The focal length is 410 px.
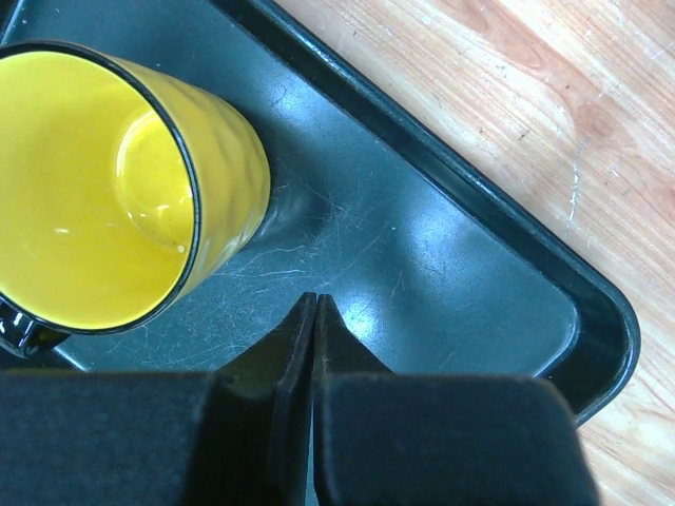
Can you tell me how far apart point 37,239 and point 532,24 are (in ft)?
0.693

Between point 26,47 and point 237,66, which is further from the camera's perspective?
point 237,66

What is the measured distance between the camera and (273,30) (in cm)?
16.6

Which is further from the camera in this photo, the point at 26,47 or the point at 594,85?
the point at 594,85

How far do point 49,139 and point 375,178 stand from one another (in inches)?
5.18

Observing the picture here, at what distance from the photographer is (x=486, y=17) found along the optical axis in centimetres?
16.9

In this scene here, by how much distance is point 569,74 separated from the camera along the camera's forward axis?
0.170 meters

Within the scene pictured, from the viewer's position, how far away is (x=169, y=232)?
19.3cm

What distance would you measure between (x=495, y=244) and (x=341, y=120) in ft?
0.299

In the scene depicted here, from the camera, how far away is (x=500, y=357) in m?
0.204

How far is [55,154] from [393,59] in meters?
0.143

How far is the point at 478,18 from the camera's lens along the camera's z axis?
170 mm

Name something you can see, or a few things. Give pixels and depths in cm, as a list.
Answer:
- yellow cup [84,190]: 17.0 cm

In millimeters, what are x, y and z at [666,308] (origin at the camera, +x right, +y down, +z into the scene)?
(154, 27, 188)

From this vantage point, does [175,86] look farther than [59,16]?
No

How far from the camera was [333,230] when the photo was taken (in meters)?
0.200

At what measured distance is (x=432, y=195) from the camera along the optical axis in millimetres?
189

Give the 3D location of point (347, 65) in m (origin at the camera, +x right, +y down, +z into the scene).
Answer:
(0.005, -0.072, 0.160)
